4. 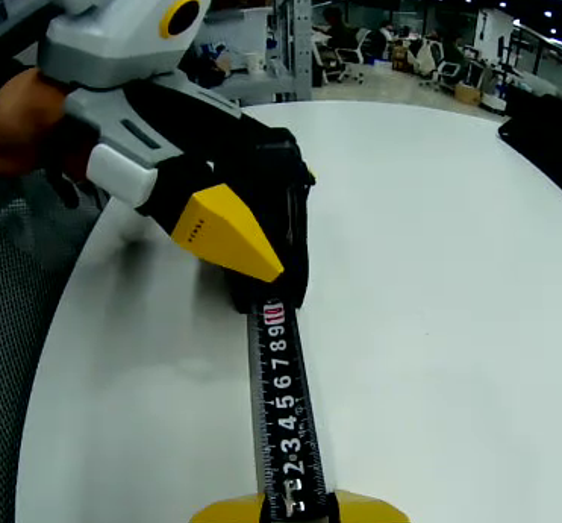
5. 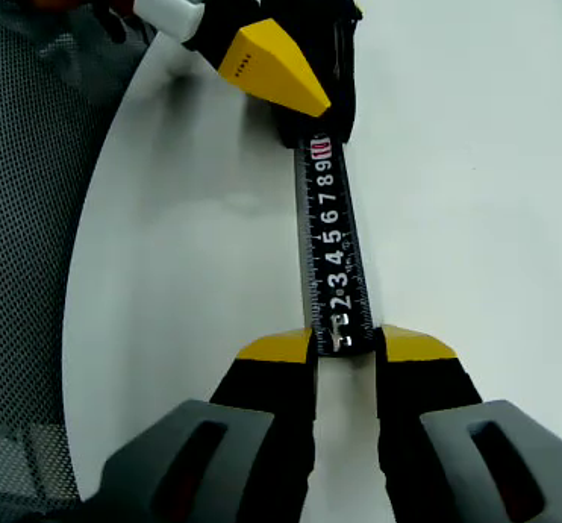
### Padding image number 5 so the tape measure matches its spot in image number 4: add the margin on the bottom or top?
Top.

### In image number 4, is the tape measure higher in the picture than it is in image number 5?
No.

